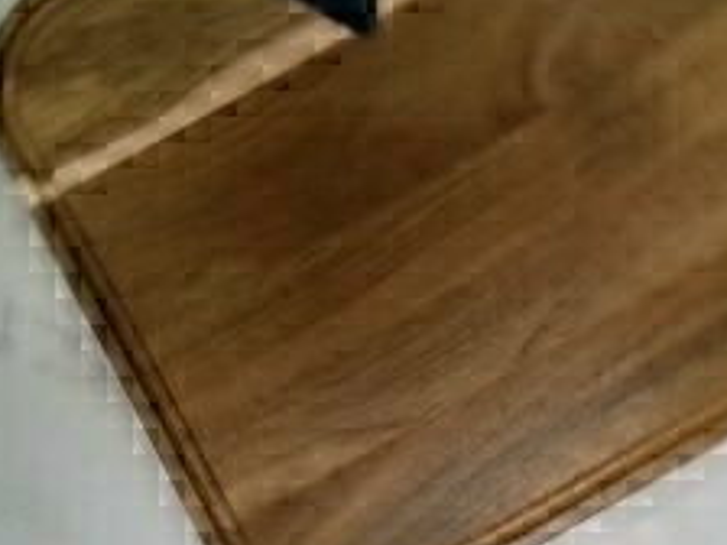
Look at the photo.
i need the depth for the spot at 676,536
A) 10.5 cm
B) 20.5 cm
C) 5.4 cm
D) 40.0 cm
D
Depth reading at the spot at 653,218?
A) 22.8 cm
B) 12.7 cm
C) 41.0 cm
C
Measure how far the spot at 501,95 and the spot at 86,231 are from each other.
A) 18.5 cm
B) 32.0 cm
A
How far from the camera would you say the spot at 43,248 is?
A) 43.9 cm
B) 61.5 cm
A
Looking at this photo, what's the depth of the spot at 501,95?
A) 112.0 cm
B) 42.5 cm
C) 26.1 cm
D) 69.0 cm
B
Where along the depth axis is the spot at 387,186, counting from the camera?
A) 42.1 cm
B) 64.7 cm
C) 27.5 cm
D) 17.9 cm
A
